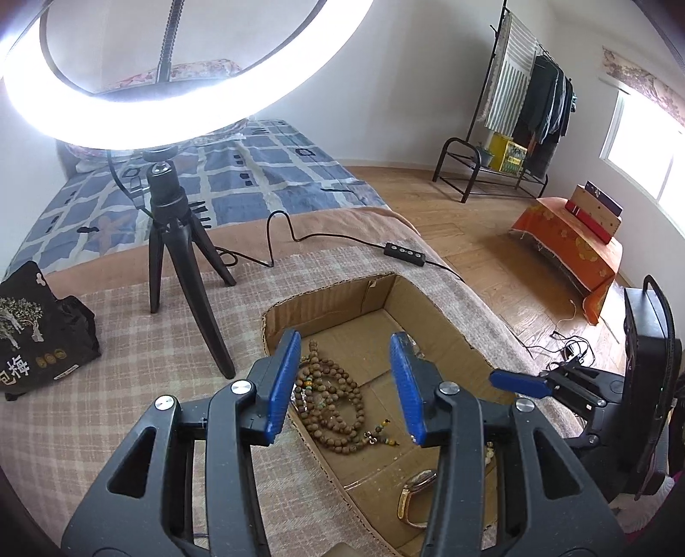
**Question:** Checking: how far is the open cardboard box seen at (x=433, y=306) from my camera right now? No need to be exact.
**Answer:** I'd estimate 27cm.

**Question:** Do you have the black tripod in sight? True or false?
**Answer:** true

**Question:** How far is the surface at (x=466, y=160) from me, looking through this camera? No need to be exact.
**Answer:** Around 158cm.

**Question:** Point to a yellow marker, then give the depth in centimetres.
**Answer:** I can't answer that: there isn't a yellow marker in the photo.

